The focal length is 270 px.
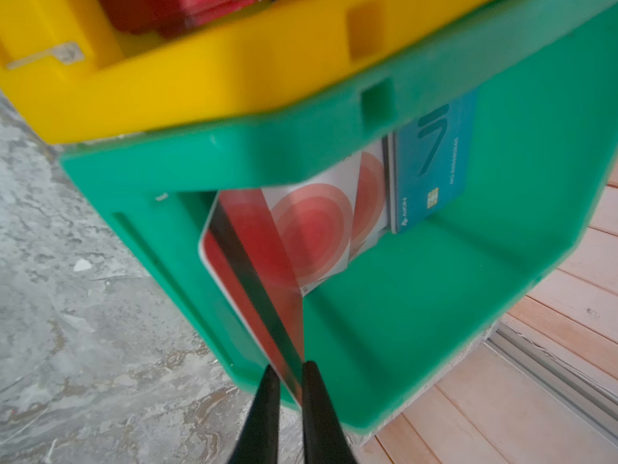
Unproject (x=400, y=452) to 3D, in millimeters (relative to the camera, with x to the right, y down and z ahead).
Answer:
(133, 303, 412)

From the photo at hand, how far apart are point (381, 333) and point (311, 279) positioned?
0.042 meters

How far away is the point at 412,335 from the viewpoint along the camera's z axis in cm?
12.6

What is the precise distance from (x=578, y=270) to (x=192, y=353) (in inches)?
17.40

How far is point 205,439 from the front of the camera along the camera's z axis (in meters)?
0.189

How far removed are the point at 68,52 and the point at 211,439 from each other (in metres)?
0.227

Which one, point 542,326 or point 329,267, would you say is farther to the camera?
point 542,326

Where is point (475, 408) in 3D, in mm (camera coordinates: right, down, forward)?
(251, 251, 434)

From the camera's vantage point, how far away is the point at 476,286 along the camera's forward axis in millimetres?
136

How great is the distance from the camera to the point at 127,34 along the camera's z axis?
7.6 cm

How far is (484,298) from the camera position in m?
0.131

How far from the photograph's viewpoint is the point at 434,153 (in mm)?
145

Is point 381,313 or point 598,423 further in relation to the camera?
point 598,423

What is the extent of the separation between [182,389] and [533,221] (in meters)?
0.212

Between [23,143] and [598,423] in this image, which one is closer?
[23,143]

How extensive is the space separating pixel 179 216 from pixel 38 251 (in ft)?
0.233

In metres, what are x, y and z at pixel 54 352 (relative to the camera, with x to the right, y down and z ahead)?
(-0.111, 0.049, 0.110)

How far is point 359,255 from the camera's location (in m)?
0.163

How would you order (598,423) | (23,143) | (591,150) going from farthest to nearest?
1. (598,423)
2. (591,150)
3. (23,143)

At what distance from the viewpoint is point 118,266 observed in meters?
0.109

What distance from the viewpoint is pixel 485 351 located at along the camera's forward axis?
487mm

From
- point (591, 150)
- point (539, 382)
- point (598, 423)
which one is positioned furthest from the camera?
point (539, 382)

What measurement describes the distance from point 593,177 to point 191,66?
6.29 inches
